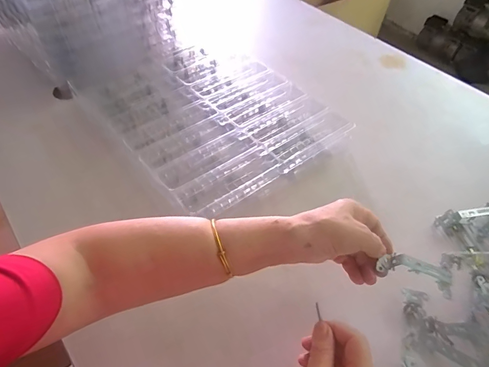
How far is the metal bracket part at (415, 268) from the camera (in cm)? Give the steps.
Endpoints: (376, 262), (451, 280)
Actual size ≈ 9.3 cm
Apparent size = sqrt((451 - 376)^2 + (280 - 262)^2) = 77 px
Focal length ≈ 350 px
Distance from the camera = focal length * actual size / apparent size = 350 * 9.3 / 77 = 42.3 cm
